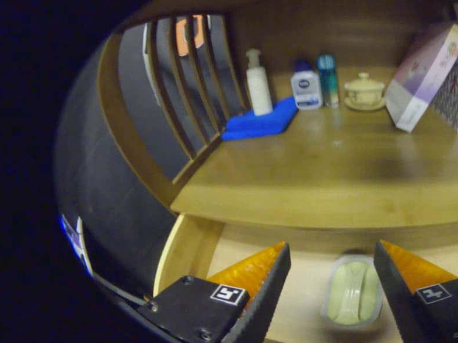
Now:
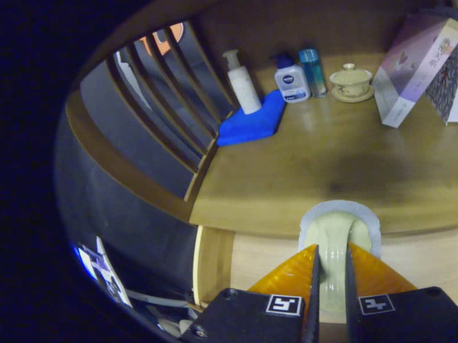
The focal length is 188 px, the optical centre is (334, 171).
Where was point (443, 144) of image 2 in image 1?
[456, 149]
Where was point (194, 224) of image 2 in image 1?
[175, 212]
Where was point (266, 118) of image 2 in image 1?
[276, 118]
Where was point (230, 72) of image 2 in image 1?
[249, 71]
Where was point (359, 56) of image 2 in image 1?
[373, 69]
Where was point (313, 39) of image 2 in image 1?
[332, 50]
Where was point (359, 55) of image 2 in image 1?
[373, 68]
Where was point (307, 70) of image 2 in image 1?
[322, 78]
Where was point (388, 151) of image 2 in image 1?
[401, 151]
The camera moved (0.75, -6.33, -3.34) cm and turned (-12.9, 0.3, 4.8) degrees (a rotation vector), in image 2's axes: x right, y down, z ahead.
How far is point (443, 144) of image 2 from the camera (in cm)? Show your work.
Match in image 1: (456, 149)
Lens distortion: too large to triangulate
Estimated depth ≈ 26.7 cm
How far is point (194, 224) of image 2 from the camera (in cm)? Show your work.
Match in image 1: (175, 212)
Lens distortion: too large to triangulate
Estimated depth ≈ 24.4 cm
